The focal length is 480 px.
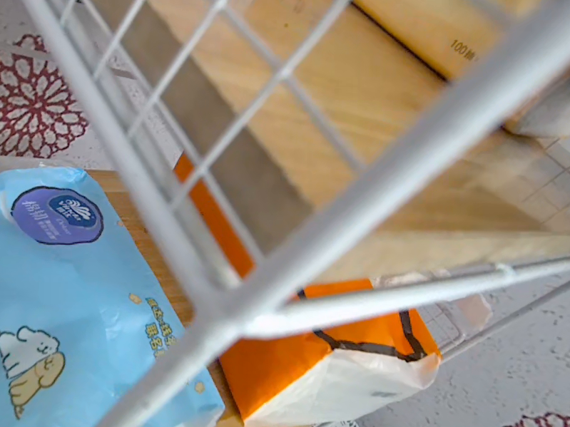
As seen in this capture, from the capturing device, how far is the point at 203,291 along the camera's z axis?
2.08 inches

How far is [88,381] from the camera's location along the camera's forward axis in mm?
150

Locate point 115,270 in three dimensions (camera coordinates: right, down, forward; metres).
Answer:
(-0.070, 0.023, 0.194)

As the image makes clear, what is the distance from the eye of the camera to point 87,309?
6.60 inches

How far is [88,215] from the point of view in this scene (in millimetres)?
215

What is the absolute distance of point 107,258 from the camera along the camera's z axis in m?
0.197

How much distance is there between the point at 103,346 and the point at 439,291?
114mm

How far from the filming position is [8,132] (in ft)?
1.487

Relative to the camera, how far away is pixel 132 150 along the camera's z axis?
6.1 centimetres

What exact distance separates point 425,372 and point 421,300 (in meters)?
0.203

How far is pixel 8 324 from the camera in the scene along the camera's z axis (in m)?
0.148

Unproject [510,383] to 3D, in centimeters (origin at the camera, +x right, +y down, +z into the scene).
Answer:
(25.9, 20.2, 74.8)

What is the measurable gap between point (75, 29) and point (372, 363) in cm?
21.6

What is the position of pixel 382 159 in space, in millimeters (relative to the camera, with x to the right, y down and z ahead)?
(7, -4, 46)

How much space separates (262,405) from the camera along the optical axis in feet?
0.826
